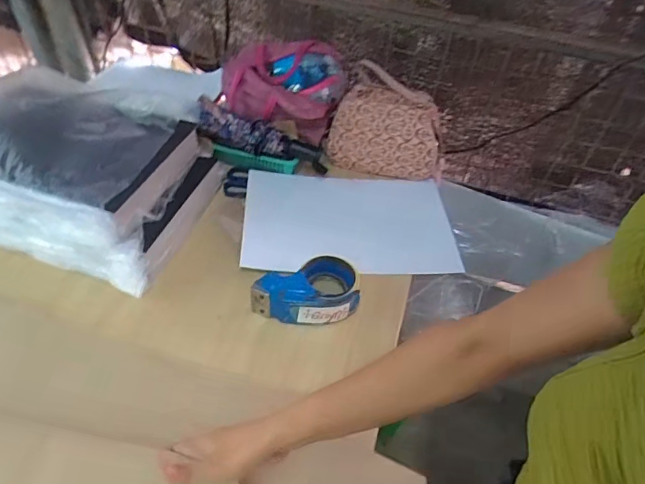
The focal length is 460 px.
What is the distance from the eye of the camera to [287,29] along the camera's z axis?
100.6 centimetres

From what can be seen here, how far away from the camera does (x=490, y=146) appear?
1050 mm

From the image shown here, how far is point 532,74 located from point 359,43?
37.7cm

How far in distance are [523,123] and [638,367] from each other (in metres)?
0.893

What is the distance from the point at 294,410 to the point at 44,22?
1.093m

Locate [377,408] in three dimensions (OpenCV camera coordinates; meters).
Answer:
(0.052, 0.158, 0.431)

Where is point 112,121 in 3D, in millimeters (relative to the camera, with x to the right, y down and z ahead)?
(-364, -208, 791)

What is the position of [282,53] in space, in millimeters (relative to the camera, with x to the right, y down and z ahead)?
(-85, -403, 975)

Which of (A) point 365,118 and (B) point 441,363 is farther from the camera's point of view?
(A) point 365,118

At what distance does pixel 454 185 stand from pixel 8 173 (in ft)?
2.975

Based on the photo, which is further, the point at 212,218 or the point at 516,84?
the point at 516,84

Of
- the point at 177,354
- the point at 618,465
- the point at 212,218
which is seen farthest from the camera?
the point at 212,218

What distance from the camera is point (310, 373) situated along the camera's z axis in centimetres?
66.3

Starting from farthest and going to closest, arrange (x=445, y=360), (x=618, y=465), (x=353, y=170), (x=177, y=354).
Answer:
(x=353, y=170)
(x=177, y=354)
(x=445, y=360)
(x=618, y=465)

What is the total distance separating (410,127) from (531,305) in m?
0.596

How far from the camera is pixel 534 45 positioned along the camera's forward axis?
36.21 inches

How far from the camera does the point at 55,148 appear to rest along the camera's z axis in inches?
29.40

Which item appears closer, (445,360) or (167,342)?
(445,360)

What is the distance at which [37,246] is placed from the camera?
2.417ft

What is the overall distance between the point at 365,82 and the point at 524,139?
1.293ft

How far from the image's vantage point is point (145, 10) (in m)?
1.075

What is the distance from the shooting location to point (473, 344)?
1.359ft

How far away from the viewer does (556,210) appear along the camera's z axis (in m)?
1.098
